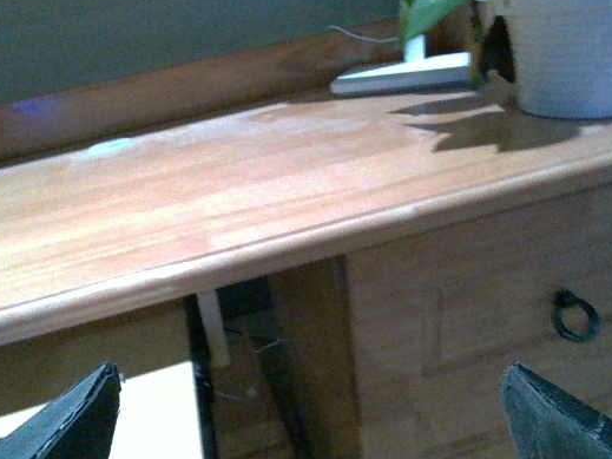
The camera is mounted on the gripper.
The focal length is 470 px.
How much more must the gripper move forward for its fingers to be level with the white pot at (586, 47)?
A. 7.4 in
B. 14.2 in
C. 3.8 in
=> B. 14.2 in
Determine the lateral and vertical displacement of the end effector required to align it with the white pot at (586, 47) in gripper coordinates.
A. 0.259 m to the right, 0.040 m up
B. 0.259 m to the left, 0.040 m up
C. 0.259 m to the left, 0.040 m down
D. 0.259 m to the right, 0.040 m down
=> A. 0.259 m to the right, 0.040 m up
